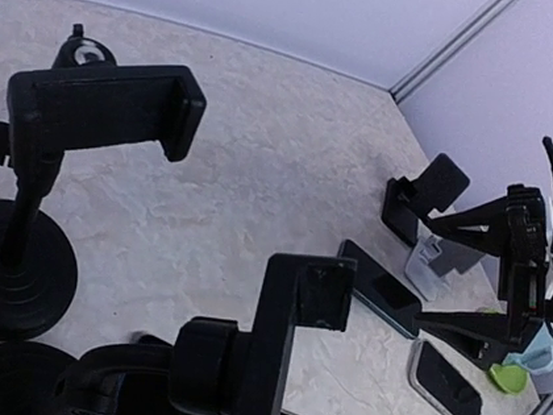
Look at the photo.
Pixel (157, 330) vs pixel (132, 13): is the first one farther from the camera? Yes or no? No
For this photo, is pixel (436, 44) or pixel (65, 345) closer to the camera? pixel (65, 345)
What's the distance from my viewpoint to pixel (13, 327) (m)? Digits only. 0.280
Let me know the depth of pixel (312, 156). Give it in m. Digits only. 0.648
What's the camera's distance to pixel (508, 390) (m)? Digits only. 0.622
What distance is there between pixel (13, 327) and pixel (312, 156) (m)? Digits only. 0.462
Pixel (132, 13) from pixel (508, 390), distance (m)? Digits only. 0.782
